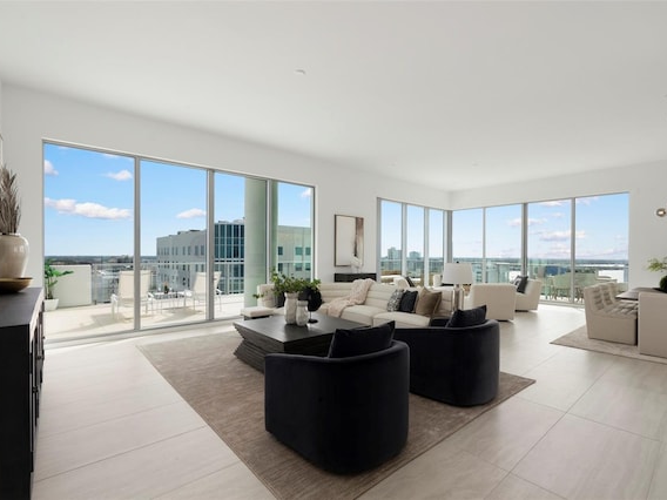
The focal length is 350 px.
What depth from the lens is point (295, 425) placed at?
216cm

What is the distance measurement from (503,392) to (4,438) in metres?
3.39

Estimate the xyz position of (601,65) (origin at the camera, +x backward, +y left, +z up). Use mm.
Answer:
(-3523, -2739, 1888)

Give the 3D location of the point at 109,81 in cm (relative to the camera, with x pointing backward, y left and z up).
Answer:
(-409, 257, 194)

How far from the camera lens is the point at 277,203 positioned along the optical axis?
272 inches

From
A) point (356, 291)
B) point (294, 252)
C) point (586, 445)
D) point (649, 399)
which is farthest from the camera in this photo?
point (294, 252)

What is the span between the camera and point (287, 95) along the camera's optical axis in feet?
14.3

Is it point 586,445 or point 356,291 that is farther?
point 356,291

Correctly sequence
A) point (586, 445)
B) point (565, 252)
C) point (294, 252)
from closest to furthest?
point (586, 445), point (294, 252), point (565, 252)

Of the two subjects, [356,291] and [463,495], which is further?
[356,291]

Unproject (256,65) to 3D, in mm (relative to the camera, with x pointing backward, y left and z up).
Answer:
(-3673, 801, 1930)

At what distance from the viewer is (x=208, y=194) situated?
6.01m

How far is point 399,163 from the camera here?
7616 mm

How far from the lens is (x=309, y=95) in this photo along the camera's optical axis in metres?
4.37

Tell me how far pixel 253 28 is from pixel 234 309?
183 inches

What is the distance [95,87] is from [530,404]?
5687 millimetres

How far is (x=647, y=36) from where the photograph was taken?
10.1ft

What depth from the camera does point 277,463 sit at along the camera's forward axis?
2113mm

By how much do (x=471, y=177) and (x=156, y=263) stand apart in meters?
7.35

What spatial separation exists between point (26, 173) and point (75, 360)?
7.80 feet

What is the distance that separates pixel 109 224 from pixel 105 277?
775 millimetres

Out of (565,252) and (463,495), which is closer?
(463,495)

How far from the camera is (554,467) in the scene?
205cm
